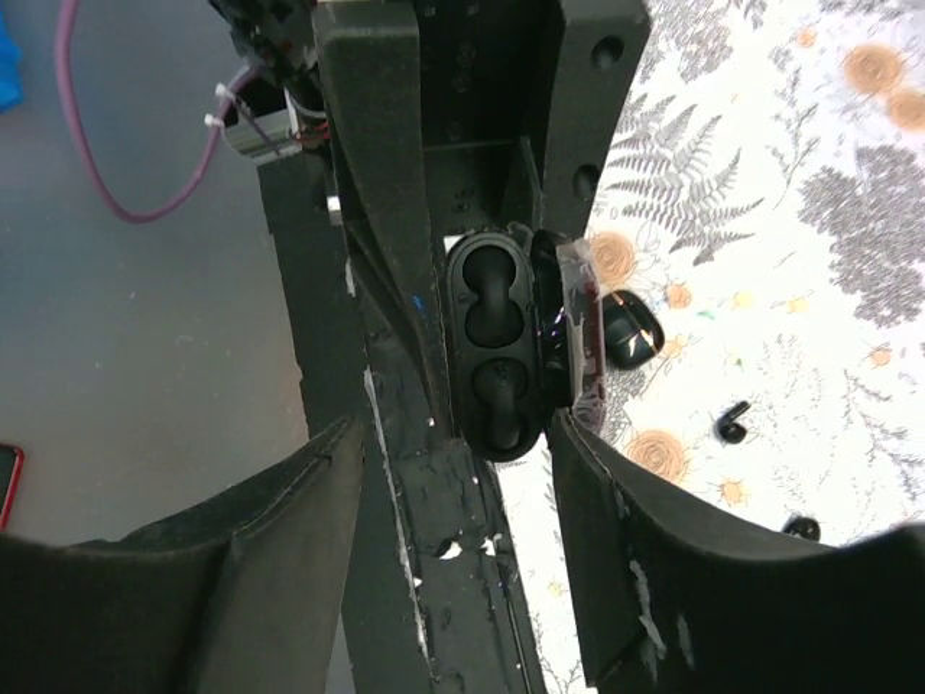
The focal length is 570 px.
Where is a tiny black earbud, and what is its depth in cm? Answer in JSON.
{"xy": [730, 430], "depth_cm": 37.3}
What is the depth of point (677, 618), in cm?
6.2
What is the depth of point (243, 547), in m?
0.07
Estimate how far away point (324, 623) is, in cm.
10.6
